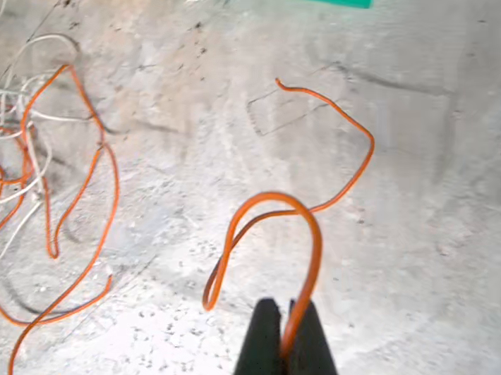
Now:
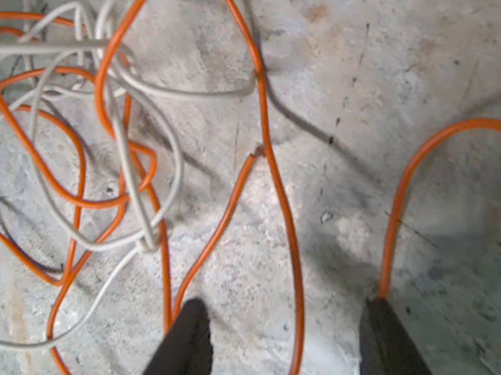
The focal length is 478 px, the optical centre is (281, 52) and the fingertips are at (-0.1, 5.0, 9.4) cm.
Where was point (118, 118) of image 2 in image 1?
[28, 137]
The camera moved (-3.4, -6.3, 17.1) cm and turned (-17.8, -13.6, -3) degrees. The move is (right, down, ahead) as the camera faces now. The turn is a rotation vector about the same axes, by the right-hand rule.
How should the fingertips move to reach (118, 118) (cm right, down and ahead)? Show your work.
Match in image 1: (28, 137)
Lens distortion: small
Corrected for the turn = (28, 137) rotated by (17.8, 13.6, 3) degrees = (160, -24)
Shift in y = -24 - 118 = -142 px
Pixels from centre = -24 - 52 = -76 px
Depth = (focal length × move down - pixels from centre × move ahead) / shift = (478 × (-6.3) - (-76) × 17.1) / (-142) = (-3011.4 - (-1299.6)) / (-142) = -1711.8 / (-142) = 12.1 cm
Right of the camera ≈ -4.1 cm
Down from the camera ≈ 1.5 cm
From the fingertips = (right, down, depth) - fingertips = (-4.1, 1.5, 12.1) - (-0.1, 5.0, 9.4) = (-4.0, -3.5, 2.7) cm
Between the fingers? no
